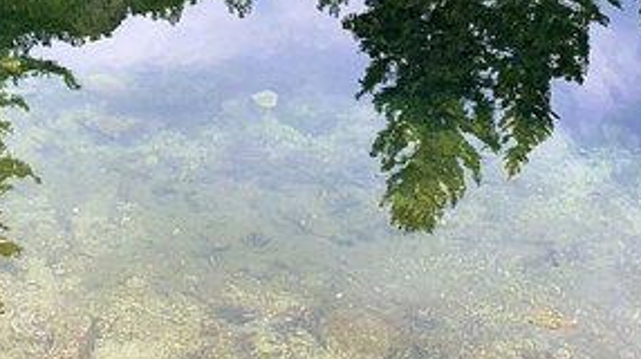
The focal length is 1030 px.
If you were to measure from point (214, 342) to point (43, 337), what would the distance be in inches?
30.8

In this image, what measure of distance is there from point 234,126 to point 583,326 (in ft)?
8.07

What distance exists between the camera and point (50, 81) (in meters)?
6.78

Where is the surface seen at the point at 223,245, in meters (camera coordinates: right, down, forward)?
(-0.51, 0.35, 5.41)

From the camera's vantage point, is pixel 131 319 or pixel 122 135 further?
pixel 122 135

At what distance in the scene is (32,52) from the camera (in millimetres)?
6972

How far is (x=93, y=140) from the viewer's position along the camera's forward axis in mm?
6206

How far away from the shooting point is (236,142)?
6280 mm

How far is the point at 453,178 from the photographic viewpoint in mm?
6006

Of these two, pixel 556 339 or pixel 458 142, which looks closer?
pixel 556 339

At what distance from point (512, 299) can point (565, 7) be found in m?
3.50

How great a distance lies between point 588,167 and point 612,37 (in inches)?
72.1

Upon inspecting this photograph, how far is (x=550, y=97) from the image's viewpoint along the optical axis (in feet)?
22.9

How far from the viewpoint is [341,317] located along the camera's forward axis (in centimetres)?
496

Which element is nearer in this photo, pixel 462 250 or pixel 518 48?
pixel 462 250

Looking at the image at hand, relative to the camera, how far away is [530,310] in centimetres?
512

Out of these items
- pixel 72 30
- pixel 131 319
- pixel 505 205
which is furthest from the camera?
pixel 72 30

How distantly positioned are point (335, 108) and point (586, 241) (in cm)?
185

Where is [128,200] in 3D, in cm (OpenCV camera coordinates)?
(-107, 12, 568)

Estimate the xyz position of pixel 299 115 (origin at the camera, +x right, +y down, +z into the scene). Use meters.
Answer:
(-0.14, -0.41, 6.60)

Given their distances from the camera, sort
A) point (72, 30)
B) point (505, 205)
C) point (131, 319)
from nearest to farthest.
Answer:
point (131, 319) < point (505, 205) < point (72, 30)

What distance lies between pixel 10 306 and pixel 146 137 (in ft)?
5.74

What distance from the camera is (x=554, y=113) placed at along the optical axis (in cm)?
680
